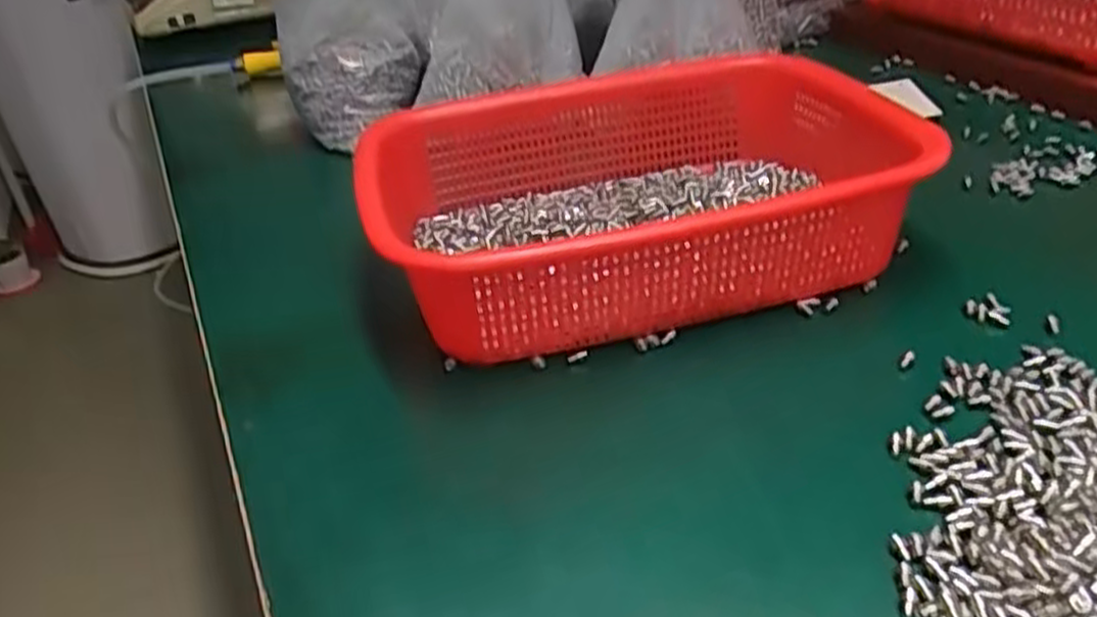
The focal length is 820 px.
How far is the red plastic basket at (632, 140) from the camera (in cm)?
46.4
